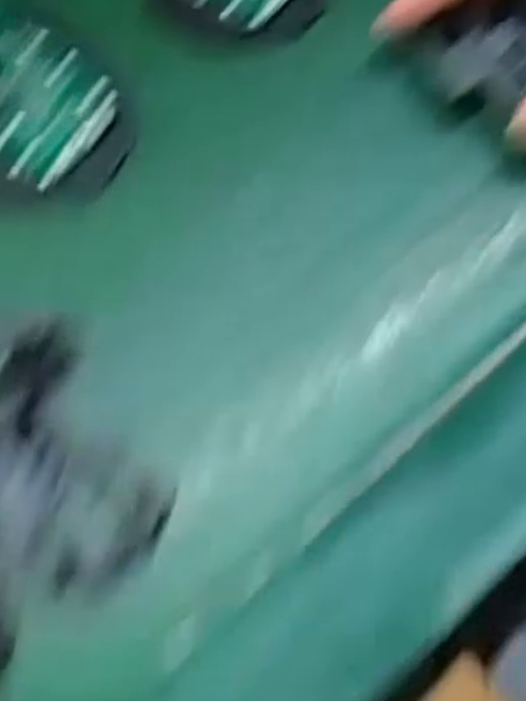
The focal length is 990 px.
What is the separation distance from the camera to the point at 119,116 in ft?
1.325

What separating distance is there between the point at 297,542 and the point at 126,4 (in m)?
0.227

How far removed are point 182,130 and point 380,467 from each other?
0.523ft

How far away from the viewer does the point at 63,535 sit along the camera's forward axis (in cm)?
36.3

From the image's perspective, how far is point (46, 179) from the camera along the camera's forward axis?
1.290ft

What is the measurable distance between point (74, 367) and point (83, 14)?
0.489ft

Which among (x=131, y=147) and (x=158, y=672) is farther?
(x=131, y=147)

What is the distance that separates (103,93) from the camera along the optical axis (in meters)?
0.401

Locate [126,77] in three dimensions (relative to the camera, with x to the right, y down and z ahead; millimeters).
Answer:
(-57, -113, 403)

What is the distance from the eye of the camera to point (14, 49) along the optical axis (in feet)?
1.327

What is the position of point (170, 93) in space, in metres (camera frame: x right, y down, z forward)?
(-0.039, -0.107, 0.408)

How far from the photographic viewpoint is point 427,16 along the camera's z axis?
37.4 cm

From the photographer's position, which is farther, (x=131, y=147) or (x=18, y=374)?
(x=131, y=147)

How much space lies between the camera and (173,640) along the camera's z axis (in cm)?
35.9

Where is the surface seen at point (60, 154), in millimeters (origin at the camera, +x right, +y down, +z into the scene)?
(-81, -78, 394)

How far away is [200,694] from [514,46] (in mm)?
259

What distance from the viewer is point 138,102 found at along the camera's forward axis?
15.97 inches

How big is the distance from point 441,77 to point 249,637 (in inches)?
8.71

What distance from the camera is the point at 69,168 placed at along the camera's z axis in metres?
0.395

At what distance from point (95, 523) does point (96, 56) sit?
0.603 feet
